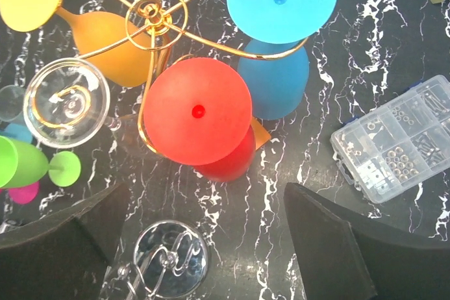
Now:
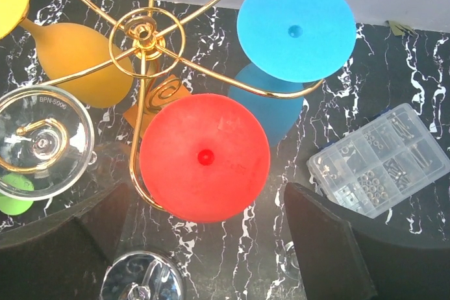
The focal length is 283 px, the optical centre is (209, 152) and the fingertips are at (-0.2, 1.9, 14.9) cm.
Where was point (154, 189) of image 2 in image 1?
[156, 139]
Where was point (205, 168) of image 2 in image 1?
[198, 120]
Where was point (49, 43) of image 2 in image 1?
[82, 29]
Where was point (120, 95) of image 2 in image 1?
[144, 73]
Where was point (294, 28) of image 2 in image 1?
out of view
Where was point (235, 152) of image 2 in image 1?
[223, 106]
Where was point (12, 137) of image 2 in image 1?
[50, 99]
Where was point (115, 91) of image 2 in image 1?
[140, 70]
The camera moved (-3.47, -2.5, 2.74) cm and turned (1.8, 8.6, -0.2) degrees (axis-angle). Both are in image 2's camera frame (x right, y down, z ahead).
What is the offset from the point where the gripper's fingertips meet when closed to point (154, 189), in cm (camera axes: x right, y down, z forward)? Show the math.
Match in image 1: (156, 139)
Lens distortion: small
With the camera's turn undone = (156, 139) rotated by (-1.8, -8.6, 0.2) degrees = (111, 147)
Parallax in x = 111 - 154 = -43 px
Pixels from centre = 111 - 209 = -98 px
Depth = (focal length × move right - pixels from centre × move ahead) / parallax = (283 × (-3.47) - (-98) × 2.74) / (-43) = (-982.01 - (-268.52)) / (-43) = -713.49 / (-43) = 16.6 cm
Right of the camera = (x - centre x) × depth / focal length = (154 - 209) × 16.6 / 283 = -3.2 cm
Down from the camera = (y - centre y) × depth / focal length = (189 - 152) × 16.6 / 283 = 2.2 cm
Offset = (right, down, depth) - fingertips = (-3.2, 2.2, 16.6) - (-0.2, 1.9, 14.9) = (-3.0, 0.3, 1.7) cm
Would the fingertips close on that exact spot? maybe
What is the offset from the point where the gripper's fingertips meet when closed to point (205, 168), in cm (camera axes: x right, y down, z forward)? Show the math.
Match in image 1: (198, 120)
Lens distortion: small
With the camera's turn undone = (198, 120) rotated by (-1.8, -8.6, 0.2) degrees = (155, 128)
Parallax in x = 155 - 205 = -50 px
Pixels from centre = 155 - 209 = -54 px
Depth = (focal length × move right - pixels from centre × move ahead) / parallax = (283 × (-3.47) - (-54) × 2.74) / (-50) = (-982.01 - (-147.96)) / (-50) = -834.05 / (-50) = 16.7 cm
Right of the camera = (x - centre x) × depth / focal length = (205 - 209) × 16.7 / 283 = -0.2 cm
Down from the camera = (y - centre y) × depth / focal length = (168 - 152) × 16.7 / 283 = 0.9 cm
Offset = (right, down, depth) - fingertips = (-0.2, 0.9, 16.7) - (-0.2, 1.9, 14.9) = (0.0, -1.0, 1.8) cm
Would the fingertips close on that exact spot? no
